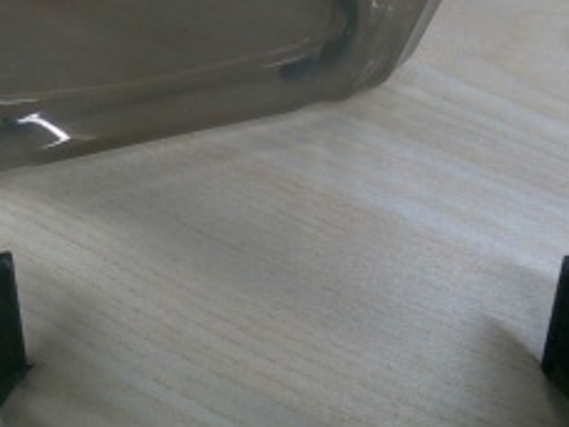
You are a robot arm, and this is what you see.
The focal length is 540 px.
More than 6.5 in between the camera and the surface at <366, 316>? Nope.
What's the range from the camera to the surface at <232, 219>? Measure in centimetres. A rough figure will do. About 11 cm from the camera.
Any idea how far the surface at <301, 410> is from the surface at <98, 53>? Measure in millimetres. ~94 mm
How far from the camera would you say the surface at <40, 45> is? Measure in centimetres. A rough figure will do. The camera is 13 cm from the surface at <40, 45>.
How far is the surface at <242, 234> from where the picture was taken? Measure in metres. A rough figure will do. That's 0.11 m.
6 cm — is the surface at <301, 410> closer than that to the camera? Nope.
